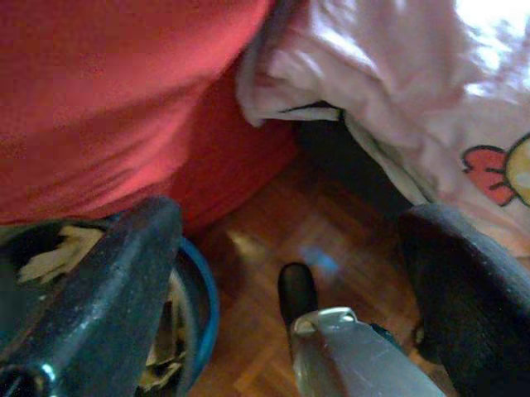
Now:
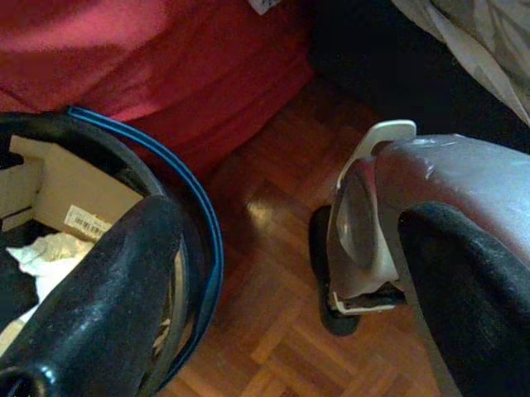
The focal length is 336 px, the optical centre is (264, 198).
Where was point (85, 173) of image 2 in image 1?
hidden
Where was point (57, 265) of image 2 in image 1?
hidden
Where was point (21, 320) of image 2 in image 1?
hidden
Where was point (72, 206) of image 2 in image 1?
hidden
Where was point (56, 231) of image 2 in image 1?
hidden
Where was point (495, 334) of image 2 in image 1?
on the gripper
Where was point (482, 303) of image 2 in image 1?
on the gripper
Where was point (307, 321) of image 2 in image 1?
[282, 357]
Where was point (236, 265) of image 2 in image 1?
[226, 309]
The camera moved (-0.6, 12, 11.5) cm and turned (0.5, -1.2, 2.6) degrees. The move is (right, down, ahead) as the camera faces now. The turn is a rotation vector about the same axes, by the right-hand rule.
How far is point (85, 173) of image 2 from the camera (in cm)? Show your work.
Same point in image 1: hidden, so can't triangulate
Depth ≈ 34.5 cm
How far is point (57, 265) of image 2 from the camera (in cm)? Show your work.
Same point in image 1: hidden, so can't triangulate
Depth ≈ 39.0 cm
